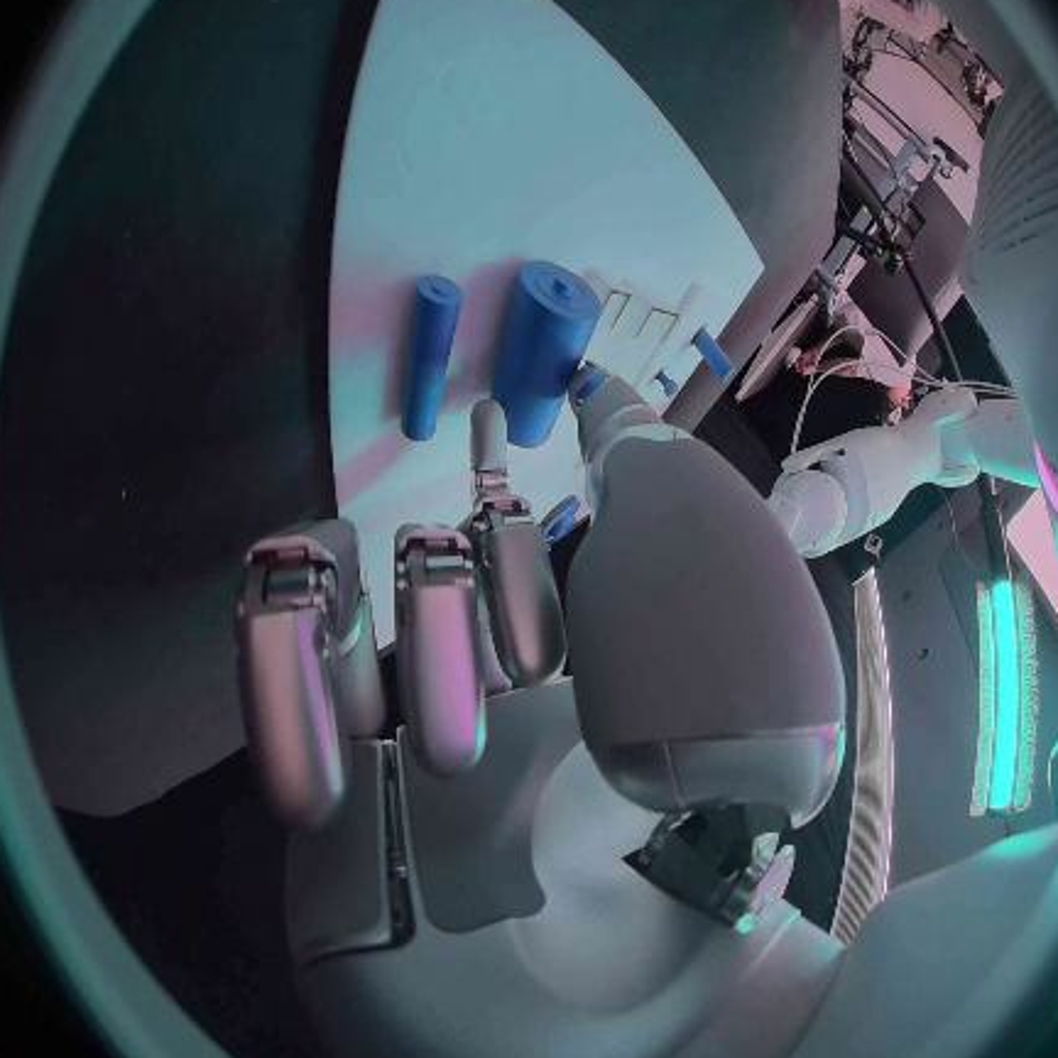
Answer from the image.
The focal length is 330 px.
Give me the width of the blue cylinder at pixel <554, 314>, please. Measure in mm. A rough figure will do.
29
